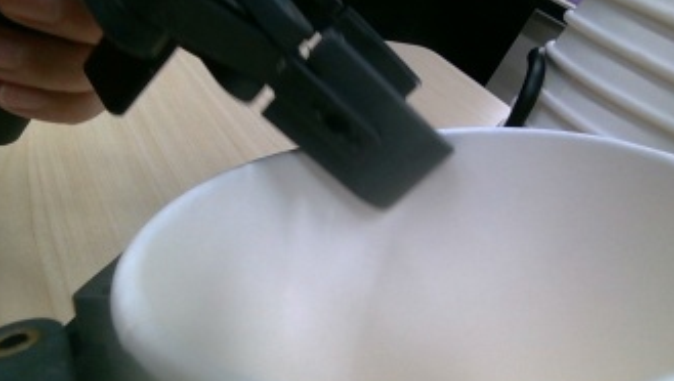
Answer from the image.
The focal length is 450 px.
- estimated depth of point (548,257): 9.0 centimetres
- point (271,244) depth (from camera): 9.0 centimetres
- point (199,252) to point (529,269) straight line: 6.6 centimetres
